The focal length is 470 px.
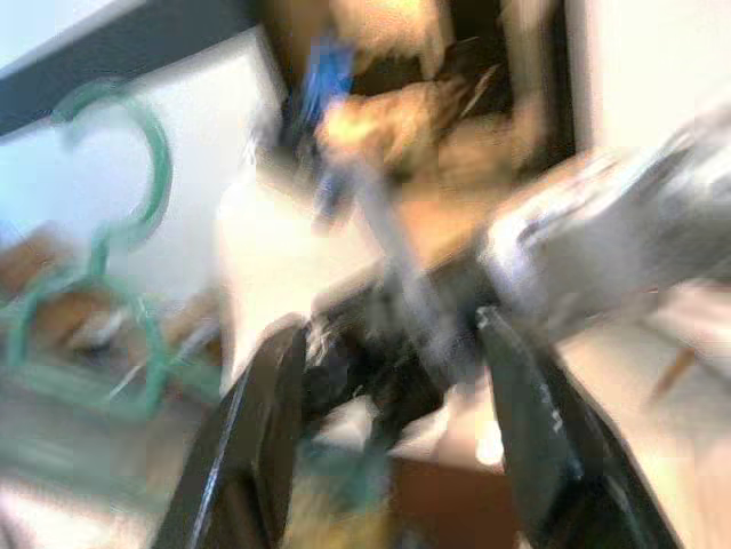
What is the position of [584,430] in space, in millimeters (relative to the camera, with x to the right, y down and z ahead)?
(34, 24, 71)

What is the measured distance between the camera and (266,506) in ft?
0.242

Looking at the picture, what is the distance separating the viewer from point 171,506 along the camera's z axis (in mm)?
66

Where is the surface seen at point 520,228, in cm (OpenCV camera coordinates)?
(6.4, -1.9, 19.1)

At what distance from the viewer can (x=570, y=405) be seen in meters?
0.074

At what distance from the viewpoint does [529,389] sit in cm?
8.1

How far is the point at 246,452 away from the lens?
69 millimetres

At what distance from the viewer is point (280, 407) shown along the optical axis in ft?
0.264

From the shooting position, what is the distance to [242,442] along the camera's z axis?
7.0cm

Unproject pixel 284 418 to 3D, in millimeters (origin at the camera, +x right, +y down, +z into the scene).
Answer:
(-14, 26, 83)

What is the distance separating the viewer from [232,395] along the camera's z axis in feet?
0.260

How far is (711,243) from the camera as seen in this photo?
16.6 cm

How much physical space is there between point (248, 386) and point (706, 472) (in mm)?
1064
